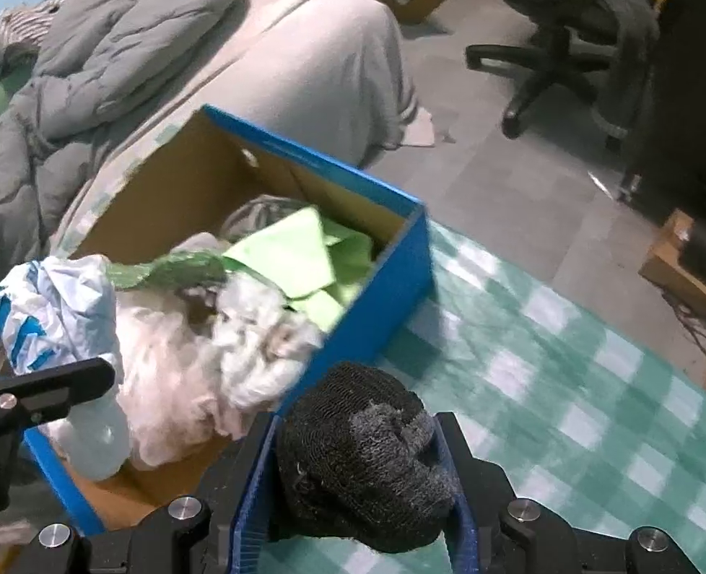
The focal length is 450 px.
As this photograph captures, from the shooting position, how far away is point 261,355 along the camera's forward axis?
0.24 meters

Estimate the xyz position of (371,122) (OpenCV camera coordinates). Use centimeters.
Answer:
(5.2, -47.4, 122.0)

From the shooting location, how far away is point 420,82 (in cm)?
140.8

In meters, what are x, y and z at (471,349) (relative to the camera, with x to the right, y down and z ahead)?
(0.090, 0.047, 0.329)

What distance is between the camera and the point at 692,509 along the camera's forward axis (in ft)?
0.77

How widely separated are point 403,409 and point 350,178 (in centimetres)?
21.6

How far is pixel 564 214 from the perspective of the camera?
3.635 ft

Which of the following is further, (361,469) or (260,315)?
(260,315)

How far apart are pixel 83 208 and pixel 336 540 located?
3.017 ft

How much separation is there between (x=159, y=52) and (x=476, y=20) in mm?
1257

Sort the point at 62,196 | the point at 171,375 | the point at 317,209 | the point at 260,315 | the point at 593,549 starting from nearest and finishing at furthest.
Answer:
the point at 593,549, the point at 260,315, the point at 171,375, the point at 317,209, the point at 62,196

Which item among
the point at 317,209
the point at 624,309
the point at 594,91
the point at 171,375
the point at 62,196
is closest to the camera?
the point at 171,375

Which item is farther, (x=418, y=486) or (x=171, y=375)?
(x=171, y=375)

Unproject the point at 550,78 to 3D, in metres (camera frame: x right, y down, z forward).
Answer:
(0.608, -0.658, 1.180)

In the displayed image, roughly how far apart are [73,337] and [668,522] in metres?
0.39

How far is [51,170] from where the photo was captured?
0.84m

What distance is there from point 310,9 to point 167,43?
1.209 ft

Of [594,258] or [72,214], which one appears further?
[594,258]

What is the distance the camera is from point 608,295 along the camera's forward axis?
1.00m

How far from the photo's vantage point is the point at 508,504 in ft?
0.24

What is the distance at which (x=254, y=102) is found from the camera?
2.947 ft

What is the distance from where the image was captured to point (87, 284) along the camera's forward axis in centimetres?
15.8

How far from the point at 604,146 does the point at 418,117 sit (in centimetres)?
59.4
